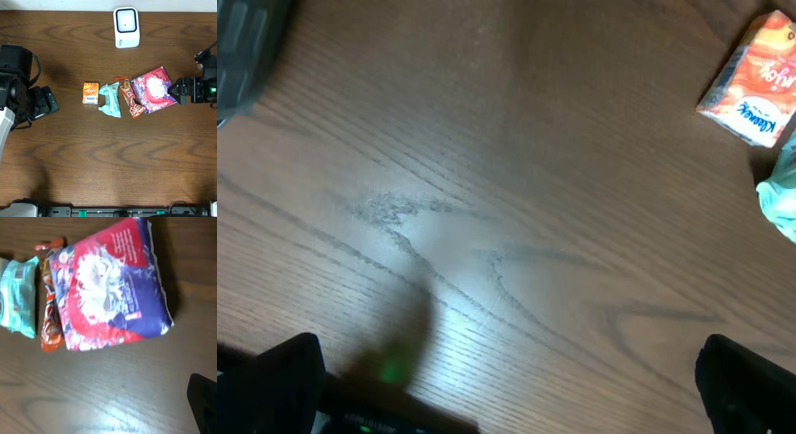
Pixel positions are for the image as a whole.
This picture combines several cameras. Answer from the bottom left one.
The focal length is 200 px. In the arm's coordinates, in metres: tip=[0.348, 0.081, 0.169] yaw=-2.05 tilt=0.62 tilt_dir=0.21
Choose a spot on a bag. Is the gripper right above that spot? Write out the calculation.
Bag: at (112, 286)
Where the gripper would land: (139, 356)
Gap right in the picture ≈ -0.016 m
Gap up in the picture ≈ 0.079 m
Picture right, in the arm's axes = (cos(yaw), sin(yaw)) = (cos(-2.05), sin(-2.05)) = (-0.461, -0.887)
Picture up, in the arm's axes = (-sin(yaw), cos(yaw)) = (0.887, -0.461)
Move = gap right × picture right + gap up × picture up = -0.016 × (-0.461, -0.887) + 0.079 × (0.887, -0.461) = (0.077, -0.022) m
Target = tip + move = (0.348, 0.081) + (0.077, -0.022) = (0.425, 0.059) m
Length of the move = √(0.077² + (-0.022)²) = 0.080 m
Lined up (within 0.02 m)? 0.080 ≥ 0.02, so no
